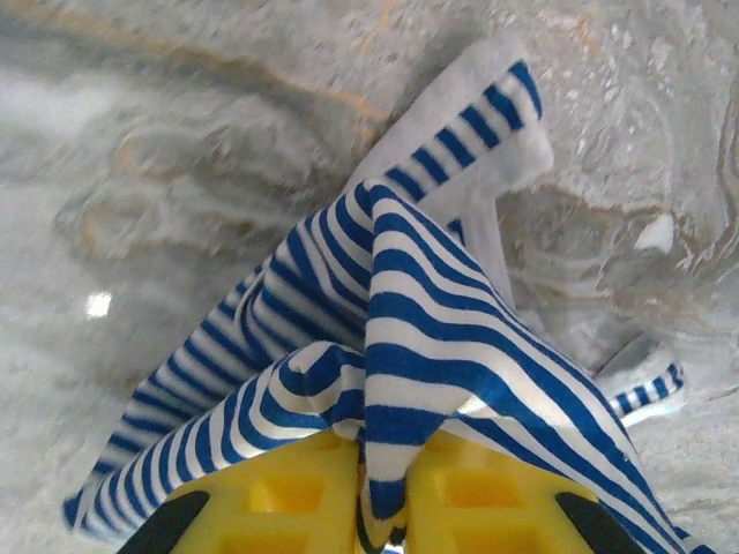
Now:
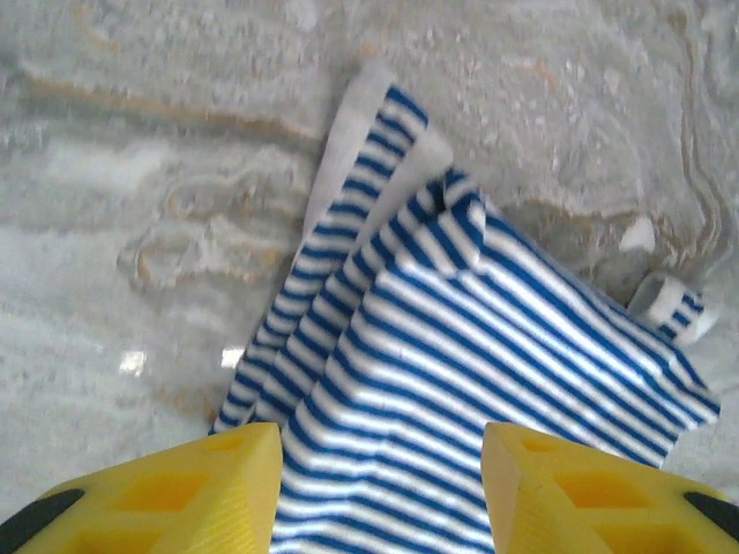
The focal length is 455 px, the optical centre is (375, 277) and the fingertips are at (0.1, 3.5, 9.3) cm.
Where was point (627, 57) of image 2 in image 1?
[682, 27]
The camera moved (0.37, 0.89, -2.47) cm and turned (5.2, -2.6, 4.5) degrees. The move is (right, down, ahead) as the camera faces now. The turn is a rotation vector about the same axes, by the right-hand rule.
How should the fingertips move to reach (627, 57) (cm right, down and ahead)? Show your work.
In image 1: (682, 27)
Lens distortion: small
Corrected for the turn = (682, 27) rotated by (-5.2, 2.6, -4.5) degrees = (679, 48)
Shift in x = 679 - 627 = 52 px
Pixels from centre = 679 - 375 = 304 px
Depth = (focal length * move right - pixels from centre * move ahead) / shift = (455 * 0.37 - 304 * (-2.47)) / 52 = (168.35 - (-750.88)) / 52 = 919.23 / 52 = 17.7 cm
Right of the camera ≈ 10.0 cm
Down from the camera ≈ -8.7 cm
From the fingertips = (right, down, depth) - fingertips = (10.0, -8.7, 17.7) - (0.1, 3.5, 9.3) = (9.9, -12.2, 8.4) cm
Is that point where the fingertips would close? no
